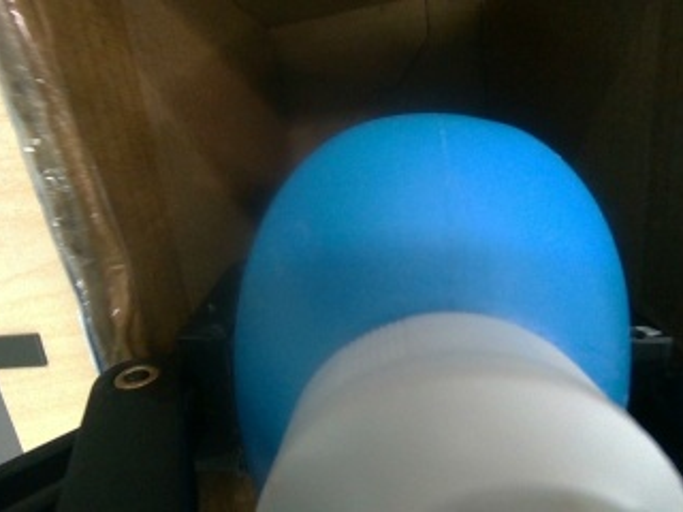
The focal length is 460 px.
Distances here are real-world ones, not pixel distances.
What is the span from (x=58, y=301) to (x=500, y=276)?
27.7 cm

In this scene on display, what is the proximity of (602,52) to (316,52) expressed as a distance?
0.142 metres

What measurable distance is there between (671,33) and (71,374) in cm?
32.3

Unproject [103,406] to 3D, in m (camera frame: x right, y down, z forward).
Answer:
(-0.034, 0.021, 0.067)

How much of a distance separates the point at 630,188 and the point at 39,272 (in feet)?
0.958

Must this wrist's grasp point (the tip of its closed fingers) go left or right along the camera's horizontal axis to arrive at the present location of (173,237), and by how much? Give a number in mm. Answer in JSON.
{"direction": "left", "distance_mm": 42}

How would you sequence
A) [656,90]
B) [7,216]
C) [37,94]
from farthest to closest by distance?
[7,216] > [656,90] > [37,94]

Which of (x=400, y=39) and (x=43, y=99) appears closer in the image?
(x=43, y=99)

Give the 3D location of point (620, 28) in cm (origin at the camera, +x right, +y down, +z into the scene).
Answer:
(5.6, -4.5, 9.0)

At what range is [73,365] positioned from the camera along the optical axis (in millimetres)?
283

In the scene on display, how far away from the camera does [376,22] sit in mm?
200

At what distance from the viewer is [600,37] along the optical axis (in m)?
0.087

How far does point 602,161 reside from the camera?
0.088 metres

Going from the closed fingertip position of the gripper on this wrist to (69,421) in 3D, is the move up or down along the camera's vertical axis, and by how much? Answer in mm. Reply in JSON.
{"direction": "down", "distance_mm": 96}

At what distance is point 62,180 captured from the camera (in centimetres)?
6.0

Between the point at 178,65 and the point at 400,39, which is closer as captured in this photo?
the point at 178,65

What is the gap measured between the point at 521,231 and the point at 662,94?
0.124 ft

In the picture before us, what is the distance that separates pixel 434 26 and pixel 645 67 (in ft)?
0.436

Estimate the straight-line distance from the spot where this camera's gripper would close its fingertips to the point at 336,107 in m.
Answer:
0.125

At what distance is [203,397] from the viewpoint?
8.1 cm

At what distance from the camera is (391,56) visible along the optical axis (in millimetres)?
204

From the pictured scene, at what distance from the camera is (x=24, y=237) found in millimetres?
262

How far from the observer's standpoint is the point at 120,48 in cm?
7.0

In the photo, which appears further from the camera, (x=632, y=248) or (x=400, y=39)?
(x=400, y=39)

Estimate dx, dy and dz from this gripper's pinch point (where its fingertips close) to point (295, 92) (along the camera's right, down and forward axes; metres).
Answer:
(-0.034, -0.082, 0.098)

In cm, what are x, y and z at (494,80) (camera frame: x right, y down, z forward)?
(6.2, -7.1, 18.5)

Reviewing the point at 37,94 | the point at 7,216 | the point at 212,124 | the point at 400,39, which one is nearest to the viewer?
the point at 37,94
